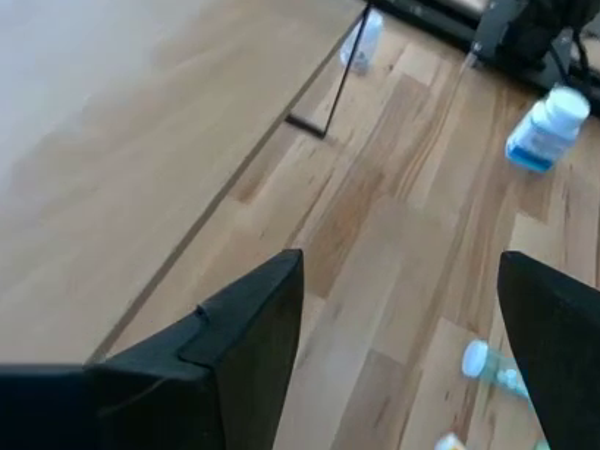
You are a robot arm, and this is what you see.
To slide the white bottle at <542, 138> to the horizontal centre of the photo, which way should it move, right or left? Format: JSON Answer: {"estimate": "left"}
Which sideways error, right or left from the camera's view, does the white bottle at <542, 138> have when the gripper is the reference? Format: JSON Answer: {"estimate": "right"}
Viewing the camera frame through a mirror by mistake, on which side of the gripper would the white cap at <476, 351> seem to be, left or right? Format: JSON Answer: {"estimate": "left"}
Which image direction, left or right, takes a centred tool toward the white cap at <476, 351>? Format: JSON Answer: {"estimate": "right"}
